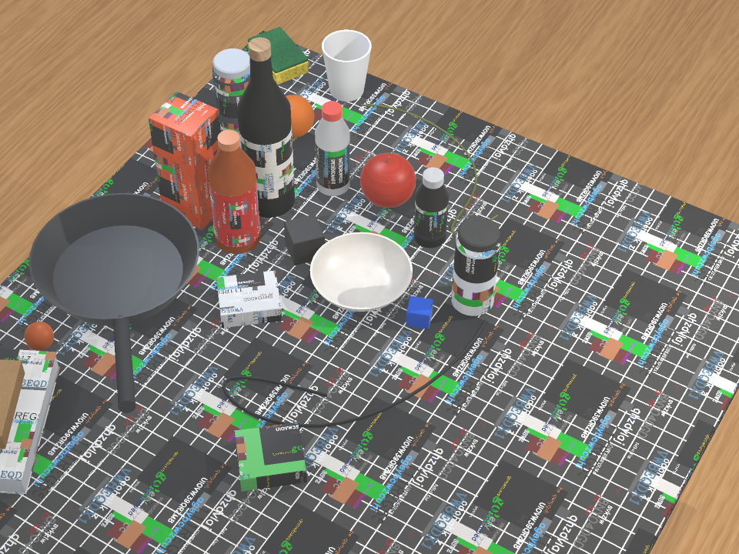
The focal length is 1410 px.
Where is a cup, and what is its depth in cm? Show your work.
Location: (346, 63)
Edge pixels: (346, 30), (346, 101)
Apparent size = 101 - 30 = 71 px
Physical size: about 11.2 cm
Depth = focal length * physical size / apparent size = 1410 * 11.2 / 71 = 222.4 cm
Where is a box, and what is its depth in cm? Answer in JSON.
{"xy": [185, 155], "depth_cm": 198.1}
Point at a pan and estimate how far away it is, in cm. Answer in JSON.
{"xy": [115, 266], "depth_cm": 203.6}
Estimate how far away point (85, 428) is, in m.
1.85
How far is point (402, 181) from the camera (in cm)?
207.1
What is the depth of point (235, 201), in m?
1.98
